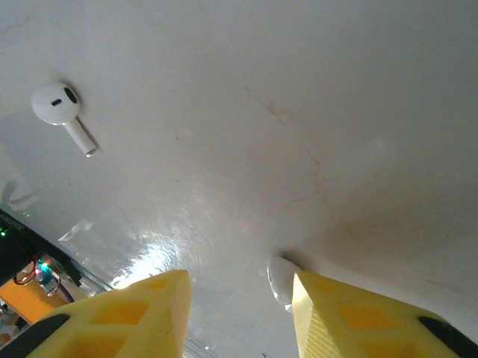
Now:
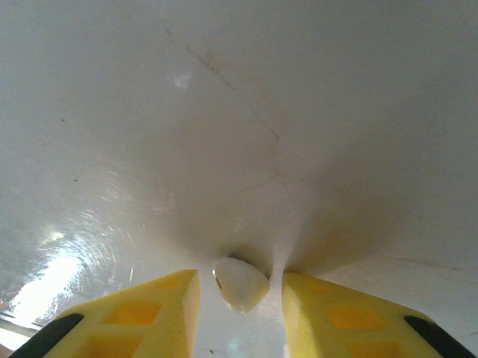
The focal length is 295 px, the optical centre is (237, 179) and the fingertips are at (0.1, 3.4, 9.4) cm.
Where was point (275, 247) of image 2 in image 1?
[319, 249]
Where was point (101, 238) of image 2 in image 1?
[188, 228]
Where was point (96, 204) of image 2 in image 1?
[189, 201]
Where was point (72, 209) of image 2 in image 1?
[172, 203]
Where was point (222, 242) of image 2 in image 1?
[276, 242]
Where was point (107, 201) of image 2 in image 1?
[196, 200]
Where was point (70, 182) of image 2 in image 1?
[174, 182]
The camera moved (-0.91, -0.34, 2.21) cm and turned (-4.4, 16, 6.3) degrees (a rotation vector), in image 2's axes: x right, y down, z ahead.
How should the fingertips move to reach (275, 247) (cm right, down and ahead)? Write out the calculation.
Match in image 1: (319, 249)
Lens distortion: small
Corrected for the turn = (319, 249) rotated by (4.4, -16, -6.3) degrees = (240, 219)
Shift in x = 240 - 275 = -35 px
Pixels from centre = 240 - 237 = 3 px
Depth = (focal length * move right - pixels from centre * move ahead) / shift = (295 * (-0.91) - 3 * 2.21) / (-35) = (-268.45 - 6.63) / (-35) = -275.08 / (-35) = 7.9 cm
Right of the camera = (x - centre x) * depth / focal length = (275 - 237) * 7.9 / 295 = 1.0 cm
Down from the camera = (y - centre y) * depth / focal length = (247 - 179) * 7.9 / 295 = 1.8 cm
From the fingertips = (right, down, depth) - fingertips = (1.0, 1.8, 7.9) - (0.1, 3.4, 9.4) = (0.9, -1.6, -1.5) cm
Would closing now pinch that exact spot? no
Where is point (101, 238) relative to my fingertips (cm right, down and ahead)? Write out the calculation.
Match in image 1: (188, 228)
Lens distortion: small
Corrected for the turn = (188, 228) rotated by (4.4, -16, -6.3) degrees = (103, 218)
Shift in y = 218 - 238 = -20 px
Pixels from centre = 218 - 179 = 39 px
Depth = (focal length * move down - pixels from centre * move ahead) / shift = (295 * (-0.34) - 39 * 2.21) / (-20) = (-100.3 - 86.19) / (-20) = -186.49 / (-20) = 9.3 cm
Right of the camera = (x - centre x) * depth / focal length = (101 - 237) * 9.3 / 295 = -4.3 cm
Down from the camera = (y - centre y) * depth / focal length = (238 - 179) * 9.3 / 295 = 1.9 cm
From the fingertips = (right, down, depth) - fingertips = (-4.3, 1.9, 9.3) - (0.1, 3.4, 9.4) = (-4.4, -1.5, -0.1) cm
Would closing now pinch that exact spot? maybe
